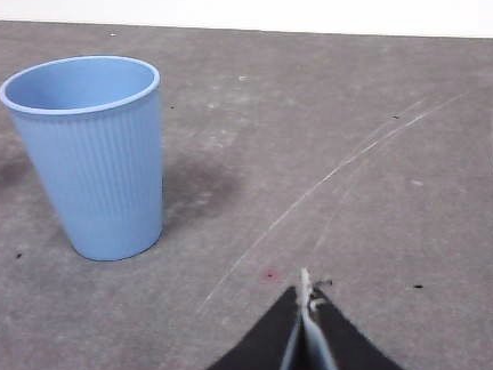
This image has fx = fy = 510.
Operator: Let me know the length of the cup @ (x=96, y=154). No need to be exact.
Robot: 12cm
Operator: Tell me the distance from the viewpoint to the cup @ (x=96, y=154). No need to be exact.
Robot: 27cm
